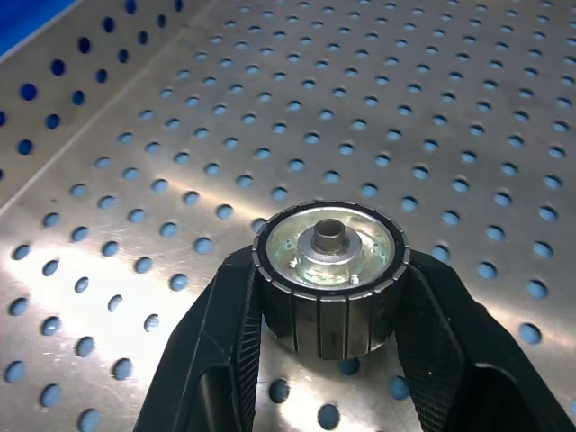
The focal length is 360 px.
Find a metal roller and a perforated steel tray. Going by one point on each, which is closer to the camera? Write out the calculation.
Metal roller: at (330, 258), depth ≈ 8.1 cm
Perforated steel tray: at (165, 123), depth ≈ 17.3 cm
Depths: 8.1 < 17.3
Answer: metal roller
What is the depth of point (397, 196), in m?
0.143
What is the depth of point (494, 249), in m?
0.128
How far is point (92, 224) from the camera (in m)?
0.143
